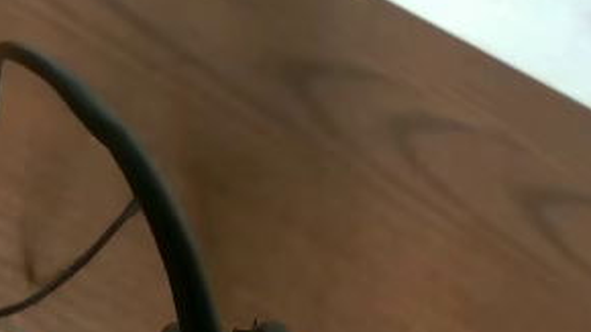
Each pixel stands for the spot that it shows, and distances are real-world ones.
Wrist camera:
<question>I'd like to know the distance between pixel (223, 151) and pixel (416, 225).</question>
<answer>The distance is about 0.145 m.</answer>
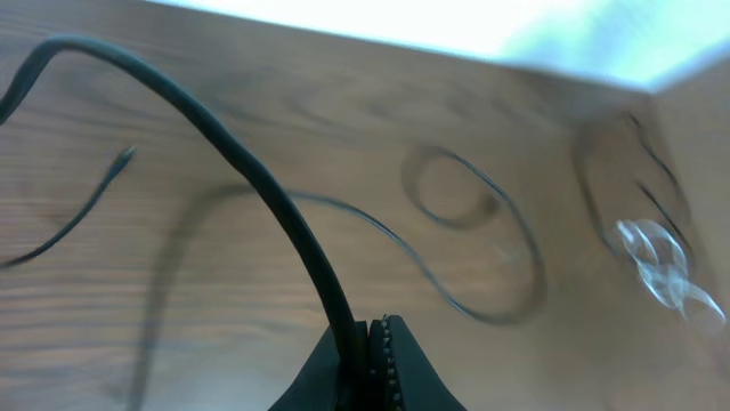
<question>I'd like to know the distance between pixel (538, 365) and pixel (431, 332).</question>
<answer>The distance is about 0.168 m.</answer>
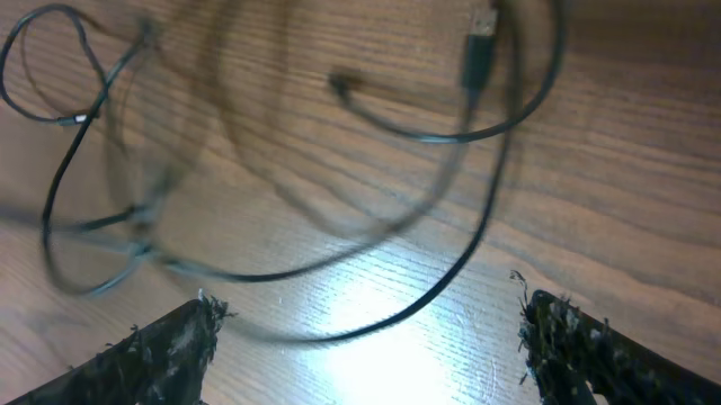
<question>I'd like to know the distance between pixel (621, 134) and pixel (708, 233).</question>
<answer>The distance is about 0.063 m.</answer>
